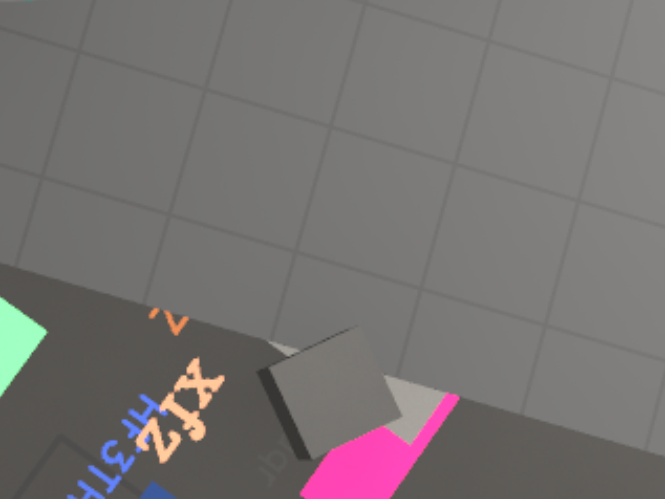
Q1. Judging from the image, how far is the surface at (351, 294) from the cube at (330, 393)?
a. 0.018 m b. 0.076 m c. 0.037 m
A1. c

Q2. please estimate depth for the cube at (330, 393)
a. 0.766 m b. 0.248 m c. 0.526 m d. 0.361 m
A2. c

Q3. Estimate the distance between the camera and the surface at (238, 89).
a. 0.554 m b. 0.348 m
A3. a

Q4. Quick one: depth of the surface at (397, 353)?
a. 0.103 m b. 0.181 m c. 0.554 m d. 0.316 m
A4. c

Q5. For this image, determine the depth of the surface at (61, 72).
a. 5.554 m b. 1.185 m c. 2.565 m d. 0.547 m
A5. d

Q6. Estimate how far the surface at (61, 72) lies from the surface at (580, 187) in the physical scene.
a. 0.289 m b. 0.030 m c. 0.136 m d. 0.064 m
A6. c

